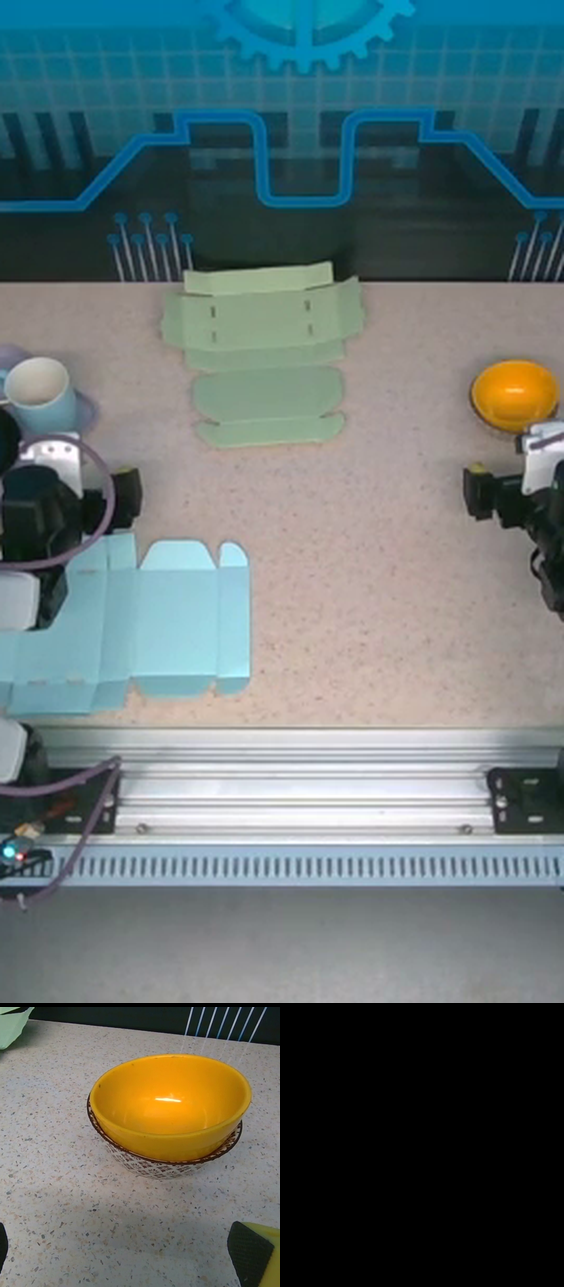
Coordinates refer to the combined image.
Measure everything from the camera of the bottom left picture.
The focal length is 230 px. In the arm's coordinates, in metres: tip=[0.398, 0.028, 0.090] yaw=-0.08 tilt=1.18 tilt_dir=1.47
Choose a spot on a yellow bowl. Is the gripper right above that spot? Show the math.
Yellow bowl: at (171, 1103)
Going straight down, the gripper lands at: (111, 1279)
Offset right in the image ≈ 0.052 m
Offset up in the image ≈ 0.130 m
Image right, in the arm's axes = (cos(yaw), sin(yaw)) = (cos(-0.08), sin(-0.08)) = (0.997, -0.080)
Image up, in the arm's axes = (-sin(yaw), cos(yaw)) = (0.080, 0.997)
Move = offset right × image right + offset up × image up = 0.052 × (0.997, -0.080) + 0.130 × (0.080, 0.997) = (0.062, 0.125) m
New position = tip + move = (0.398, 0.028) + (0.062, 0.125) = (0.460, 0.153) m
Distance to move = √(0.062² + 0.125²) = 0.140 m
Lined up (within 0.02 m)? 0.140 ≥ 0.02, so no
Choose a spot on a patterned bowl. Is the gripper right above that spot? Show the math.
Patterned bowl: at (160, 1166)
Going straight down, the gripper lands at: (111, 1279)
Offset right in the image ≈ 0.029 m
Offset up in the image ≈ 0.052 m
Image right, in the arm's axes = (cos(yaw), sin(yaw)) = (cos(-0.08), sin(-0.08)) = (0.997, -0.080)
Image up, in the arm's axes = (-sin(yaw), cos(yaw)) = (0.080, 0.997)
Move = offset right × image right + offset up × image up = 0.029 × (0.997, -0.080) + 0.052 × (0.080, 0.997) = (0.033, 0.050) m
New position = tip + move = (0.398, 0.028) + (0.033, 0.050) = (0.431, 0.078) m
Distance to move = √(0.033² + 0.050²) = 0.060 m
Lined up (within 0.02 m)? 0.060 ≥ 0.02, so no
